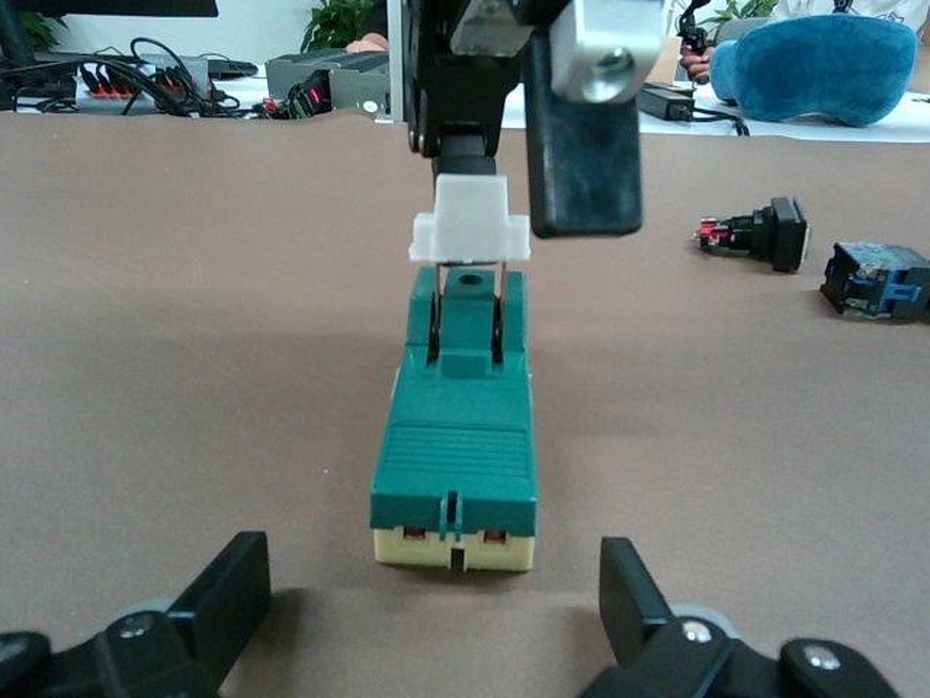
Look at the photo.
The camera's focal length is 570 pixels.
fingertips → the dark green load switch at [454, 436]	1.6 inches
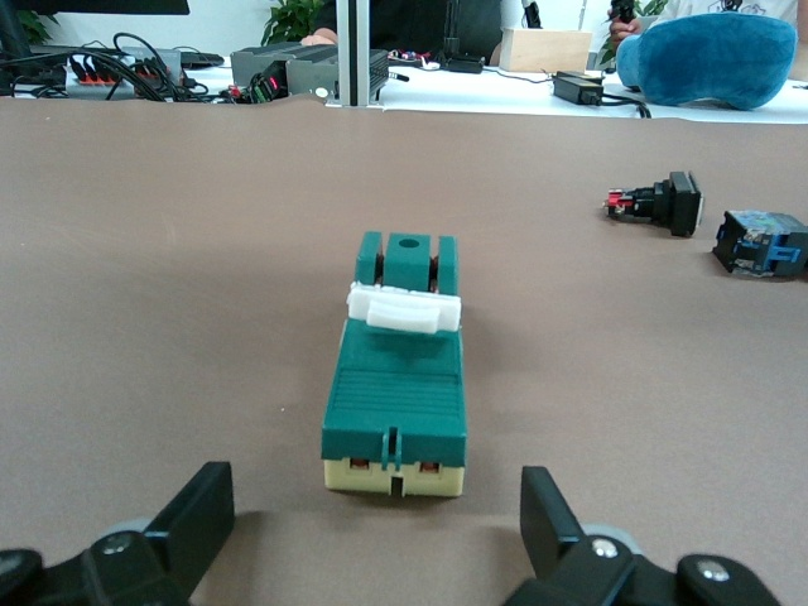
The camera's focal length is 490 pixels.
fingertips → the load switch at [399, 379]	1.6 inches
